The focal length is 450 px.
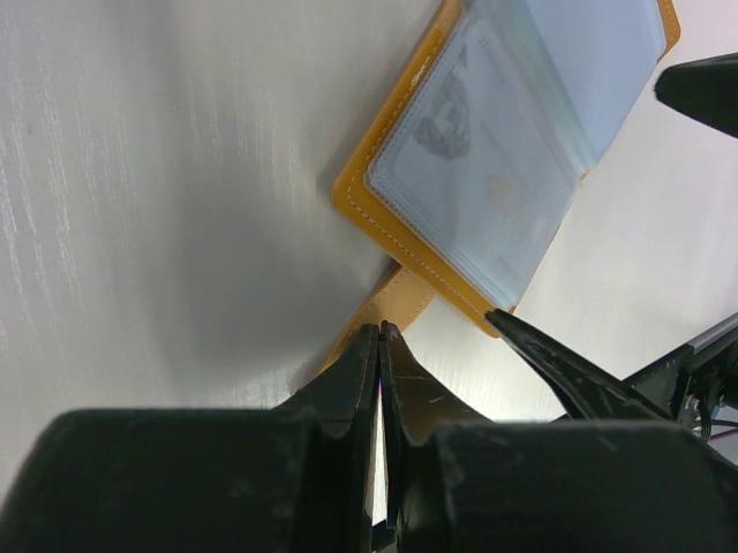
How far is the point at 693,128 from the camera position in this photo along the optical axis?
0.25 m

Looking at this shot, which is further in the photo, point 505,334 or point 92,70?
point 505,334

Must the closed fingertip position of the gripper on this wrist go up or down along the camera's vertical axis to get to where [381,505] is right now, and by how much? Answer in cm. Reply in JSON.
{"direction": "down", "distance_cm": 7.8}

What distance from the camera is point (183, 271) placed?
0.11 metres

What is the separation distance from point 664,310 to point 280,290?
0.29m

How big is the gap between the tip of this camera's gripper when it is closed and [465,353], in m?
0.05

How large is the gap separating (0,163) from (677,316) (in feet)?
1.27

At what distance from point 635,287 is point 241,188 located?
0.25 m

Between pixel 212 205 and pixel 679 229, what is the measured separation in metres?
0.29

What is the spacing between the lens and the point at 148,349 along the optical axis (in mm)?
110

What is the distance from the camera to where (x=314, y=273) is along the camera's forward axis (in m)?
0.13

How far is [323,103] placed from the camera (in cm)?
11.5

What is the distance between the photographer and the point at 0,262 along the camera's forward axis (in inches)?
3.44

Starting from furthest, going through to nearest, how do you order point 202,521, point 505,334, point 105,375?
point 505,334, point 105,375, point 202,521

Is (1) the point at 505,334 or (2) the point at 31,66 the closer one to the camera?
(2) the point at 31,66

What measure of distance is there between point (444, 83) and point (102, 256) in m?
0.10

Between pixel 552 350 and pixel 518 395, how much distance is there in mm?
123

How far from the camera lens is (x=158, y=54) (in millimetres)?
91

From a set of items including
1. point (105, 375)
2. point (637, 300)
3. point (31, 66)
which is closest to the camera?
point (31, 66)

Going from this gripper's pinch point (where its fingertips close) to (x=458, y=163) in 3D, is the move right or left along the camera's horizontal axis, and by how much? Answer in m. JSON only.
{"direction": "right", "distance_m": 0.025}

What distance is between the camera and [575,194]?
195 mm

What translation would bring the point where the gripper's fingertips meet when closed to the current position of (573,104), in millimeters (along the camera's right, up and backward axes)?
(72, 83, -15)

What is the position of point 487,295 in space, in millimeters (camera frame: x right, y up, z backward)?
(41, -7, -165)

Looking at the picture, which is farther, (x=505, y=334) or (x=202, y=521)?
(x=505, y=334)

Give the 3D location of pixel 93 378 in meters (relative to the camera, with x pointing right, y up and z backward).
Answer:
(-0.066, -0.024, -0.104)

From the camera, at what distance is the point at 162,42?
9.1 cm

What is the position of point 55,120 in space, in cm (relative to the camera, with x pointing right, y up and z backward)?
(-6.1, 3.0, -8.5)
